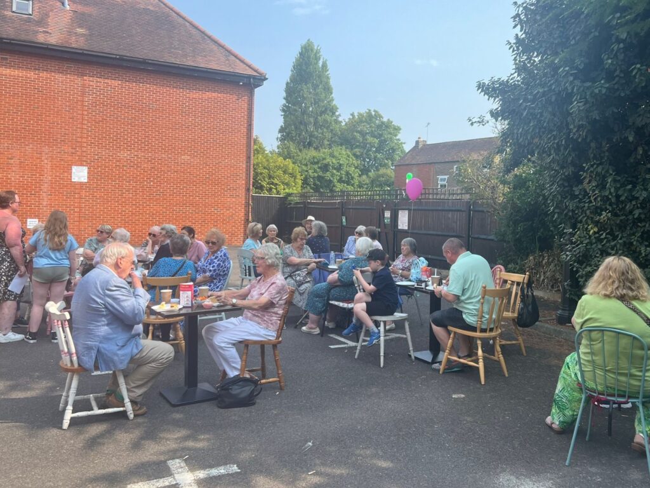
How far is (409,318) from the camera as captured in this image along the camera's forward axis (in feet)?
29.0

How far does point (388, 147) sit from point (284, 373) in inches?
2416

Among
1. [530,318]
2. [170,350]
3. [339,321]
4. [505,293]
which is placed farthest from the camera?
[339,321]

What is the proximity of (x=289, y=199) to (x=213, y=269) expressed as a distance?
52.6 feet

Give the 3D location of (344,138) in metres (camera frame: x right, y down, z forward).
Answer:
(2.33, -12.25, 64.75)

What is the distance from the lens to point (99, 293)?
13.3 feet

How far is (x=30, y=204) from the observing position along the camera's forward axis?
49.8ft

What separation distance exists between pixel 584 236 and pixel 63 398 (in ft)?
21.2

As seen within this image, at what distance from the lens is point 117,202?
1628 cm

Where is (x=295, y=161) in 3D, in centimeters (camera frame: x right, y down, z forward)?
(-247, -687, 4644)

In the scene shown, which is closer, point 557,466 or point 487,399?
point 557,466

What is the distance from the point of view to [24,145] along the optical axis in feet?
49.2

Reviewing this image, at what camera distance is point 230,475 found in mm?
3549

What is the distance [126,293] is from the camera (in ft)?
13.6

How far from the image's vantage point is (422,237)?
1507cm

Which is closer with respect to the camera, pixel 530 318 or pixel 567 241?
pixel 530 318

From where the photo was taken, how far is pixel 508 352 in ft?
22.4

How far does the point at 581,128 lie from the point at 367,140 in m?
58.6

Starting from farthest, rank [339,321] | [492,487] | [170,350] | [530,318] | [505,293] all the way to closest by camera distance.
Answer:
[339,321] > [530,318] > [505,293] > [170,350] > [492,487]

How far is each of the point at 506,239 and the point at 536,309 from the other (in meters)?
4.95

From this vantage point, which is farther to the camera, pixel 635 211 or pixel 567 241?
pixel 567 241

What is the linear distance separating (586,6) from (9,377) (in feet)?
24.0

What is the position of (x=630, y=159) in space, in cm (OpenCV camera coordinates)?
(380, -105, 690)
